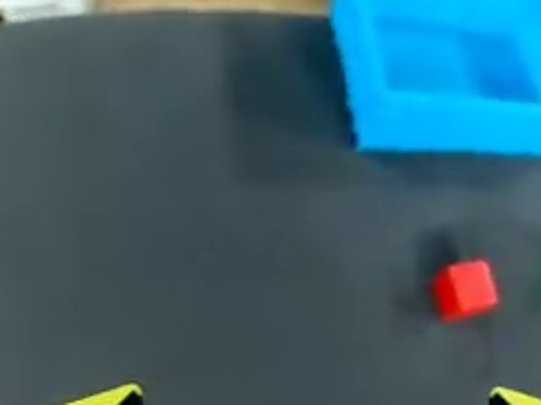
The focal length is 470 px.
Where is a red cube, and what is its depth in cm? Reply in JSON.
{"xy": [468, 289], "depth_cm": 29.5}
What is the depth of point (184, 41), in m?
0.365
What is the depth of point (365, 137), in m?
0.343
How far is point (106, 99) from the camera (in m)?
0.322
